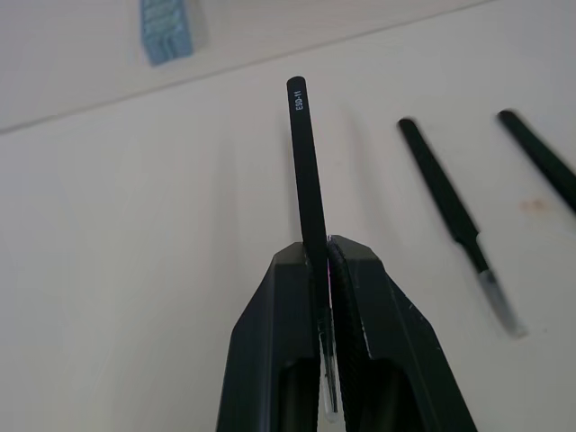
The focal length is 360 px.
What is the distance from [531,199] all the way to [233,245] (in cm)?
13.2

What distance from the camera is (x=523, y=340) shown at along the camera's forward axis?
0.386 feet

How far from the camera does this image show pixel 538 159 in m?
0.16

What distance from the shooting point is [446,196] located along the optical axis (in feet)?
0.52

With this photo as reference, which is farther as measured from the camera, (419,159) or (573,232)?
(419,159)

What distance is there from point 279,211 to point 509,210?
0.330 ft

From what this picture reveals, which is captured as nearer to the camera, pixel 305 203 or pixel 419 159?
pixel 305 203

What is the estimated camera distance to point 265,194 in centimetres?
17.8

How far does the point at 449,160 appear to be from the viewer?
17.1 centimetres

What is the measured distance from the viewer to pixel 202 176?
195 millimetres

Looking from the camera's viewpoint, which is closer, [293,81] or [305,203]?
[305,203]

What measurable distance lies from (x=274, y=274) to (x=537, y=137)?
0.17m

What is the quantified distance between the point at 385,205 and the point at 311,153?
6.8cm

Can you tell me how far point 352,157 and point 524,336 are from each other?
106mm

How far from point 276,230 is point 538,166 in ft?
0.41

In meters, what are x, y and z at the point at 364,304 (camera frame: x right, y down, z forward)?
(0.015, 0.017, 0.067)

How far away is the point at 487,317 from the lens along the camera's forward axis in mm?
125

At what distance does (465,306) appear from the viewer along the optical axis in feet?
0.42

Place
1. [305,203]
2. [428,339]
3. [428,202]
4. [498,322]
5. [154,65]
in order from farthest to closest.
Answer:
[154,65] > [428,202] > [498,322] > [305,203] > [428,339]

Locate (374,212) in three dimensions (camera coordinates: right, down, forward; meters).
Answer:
(0.040, -0.001, 0.161)

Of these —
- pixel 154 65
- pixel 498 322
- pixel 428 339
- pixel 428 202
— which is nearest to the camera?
pixel 428 339

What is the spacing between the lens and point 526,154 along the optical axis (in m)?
0.17

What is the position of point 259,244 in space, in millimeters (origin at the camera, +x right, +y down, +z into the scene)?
(-12, 13, 161)
